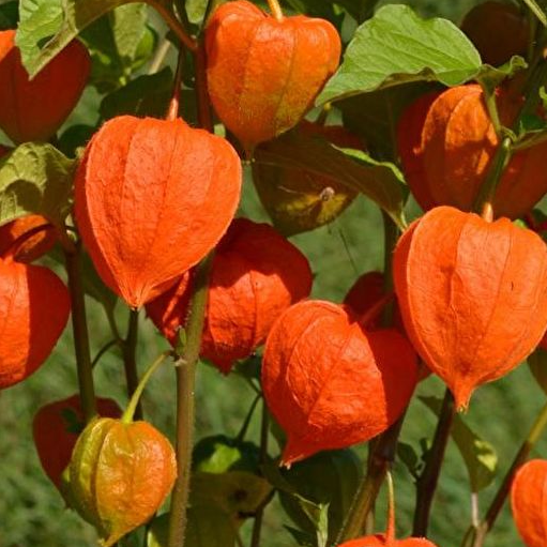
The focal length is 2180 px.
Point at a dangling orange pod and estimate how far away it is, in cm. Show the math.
Pixel: (473, 295)
Edges: (455, 210), (488, 380)
Apparent size = √((488 - 455)² + (380 - 210)²) = 173 px
True size ≈ 4.7 cm
Distance = focal length × true size / apparent size = 2180 × 4.7 / 173 = 59.2 cm
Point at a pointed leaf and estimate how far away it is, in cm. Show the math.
Pixel: (401, 54)
Edges: (329, 79), (469, 41)
Apparent size = √((469 - 329)² + (79 - 41)²) = 145 px
True size ≈ 4.0 cm
Distance = focal length × true size / apparent size = 2180 × 4.0 / 145 = 60.1 cm
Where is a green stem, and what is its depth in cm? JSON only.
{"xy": [178, 512], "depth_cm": 65.0}
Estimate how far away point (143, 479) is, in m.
0.623
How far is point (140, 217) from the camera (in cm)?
58.7
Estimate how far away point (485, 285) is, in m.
0.590
